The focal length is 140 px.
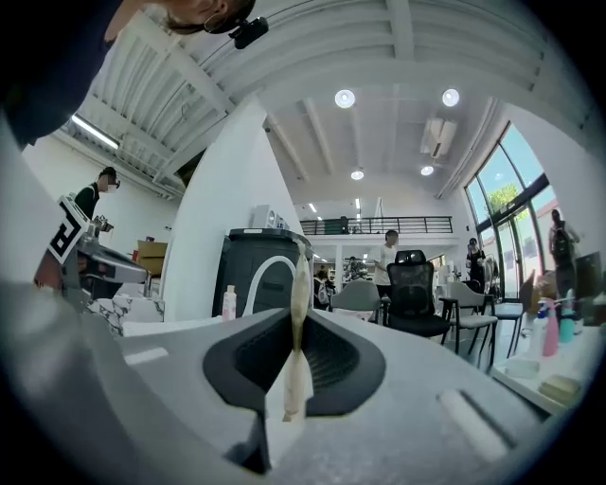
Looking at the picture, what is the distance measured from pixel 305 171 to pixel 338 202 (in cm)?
220.7

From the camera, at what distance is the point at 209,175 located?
30.06 inches

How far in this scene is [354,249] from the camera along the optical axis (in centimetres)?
566.8

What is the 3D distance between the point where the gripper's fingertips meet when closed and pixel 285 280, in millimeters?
675

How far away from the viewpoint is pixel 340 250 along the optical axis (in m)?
5.57

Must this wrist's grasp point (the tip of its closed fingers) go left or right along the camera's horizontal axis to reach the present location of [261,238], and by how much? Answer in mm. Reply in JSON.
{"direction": "left", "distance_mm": 222}

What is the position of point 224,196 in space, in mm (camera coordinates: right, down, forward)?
(-501, -294, 864)

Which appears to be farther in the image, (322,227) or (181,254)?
(322,227)

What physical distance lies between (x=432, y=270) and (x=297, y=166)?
626.7 centimetres

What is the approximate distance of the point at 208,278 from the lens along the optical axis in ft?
2.46

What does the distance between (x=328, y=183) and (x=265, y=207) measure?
4.92m

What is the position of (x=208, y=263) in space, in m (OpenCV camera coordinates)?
(-0.543, 0.135, 0.760)

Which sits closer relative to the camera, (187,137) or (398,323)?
(398,323)

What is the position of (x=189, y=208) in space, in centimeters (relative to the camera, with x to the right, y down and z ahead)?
(-66.5, -19.3, 72.6)

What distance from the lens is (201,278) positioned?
0.71 metres

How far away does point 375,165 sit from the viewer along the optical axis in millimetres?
5218

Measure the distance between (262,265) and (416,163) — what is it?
689.0 centimetres

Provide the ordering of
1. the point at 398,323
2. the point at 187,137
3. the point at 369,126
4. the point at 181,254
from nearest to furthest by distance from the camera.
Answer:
the point at 181,254
the point at 398,323
the point at 187,137
the point at 369,126

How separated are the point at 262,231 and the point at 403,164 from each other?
21.455 ft

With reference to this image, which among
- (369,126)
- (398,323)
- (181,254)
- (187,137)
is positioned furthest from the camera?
(369,126)

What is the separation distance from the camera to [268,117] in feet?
12.97

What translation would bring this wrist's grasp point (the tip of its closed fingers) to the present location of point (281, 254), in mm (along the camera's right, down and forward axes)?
(-101, 23, 697)

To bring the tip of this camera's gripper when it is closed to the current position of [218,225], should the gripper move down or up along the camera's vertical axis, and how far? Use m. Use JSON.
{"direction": "up", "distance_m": 0.148}

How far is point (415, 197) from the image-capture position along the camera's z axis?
4.85m

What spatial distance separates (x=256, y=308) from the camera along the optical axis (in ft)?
2.40

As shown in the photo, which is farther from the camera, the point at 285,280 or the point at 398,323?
the point at 398,323

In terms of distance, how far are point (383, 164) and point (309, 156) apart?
10.507 feet
